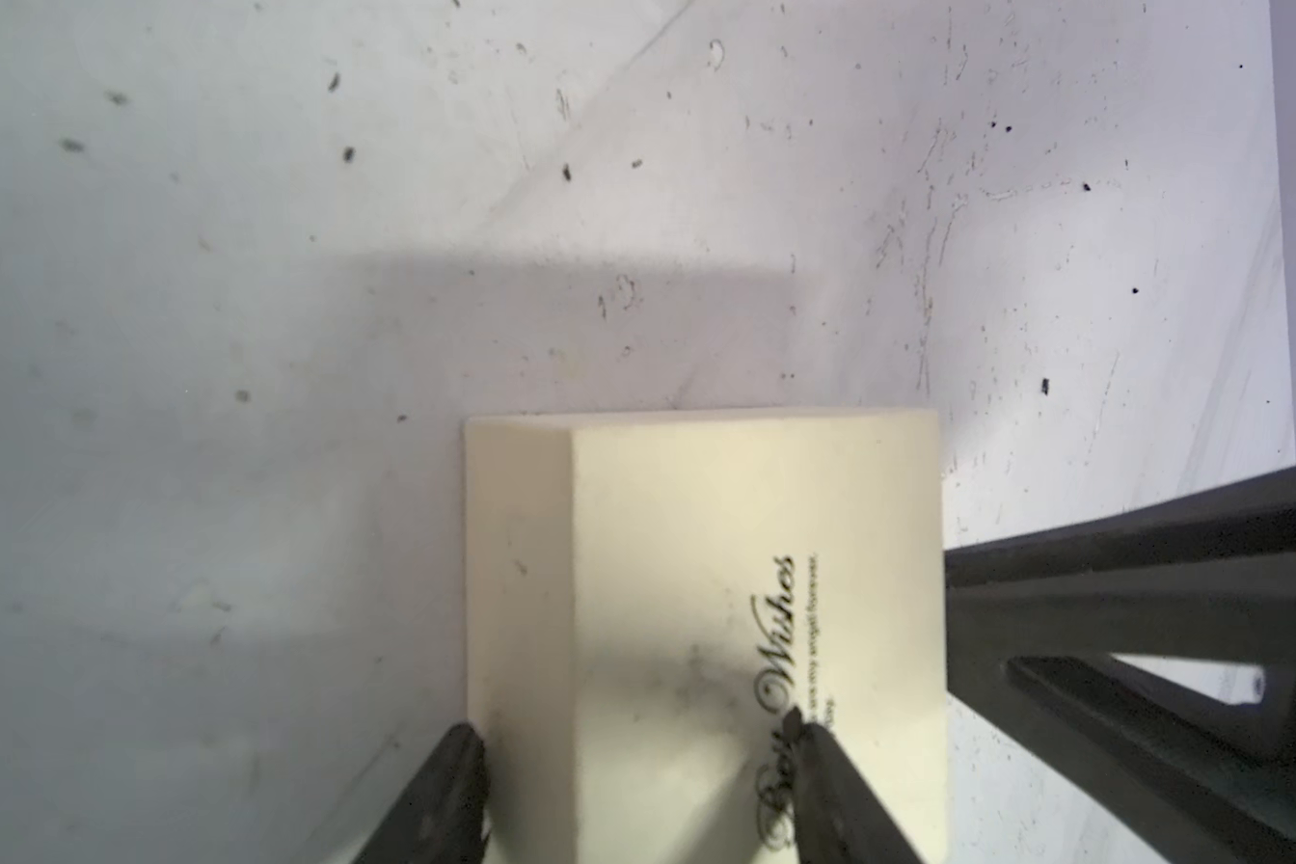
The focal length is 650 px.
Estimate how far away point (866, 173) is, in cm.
16.6
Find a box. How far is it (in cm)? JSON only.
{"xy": [739, 562], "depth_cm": 9.0}
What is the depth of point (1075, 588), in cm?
11.0
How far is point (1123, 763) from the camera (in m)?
0.110
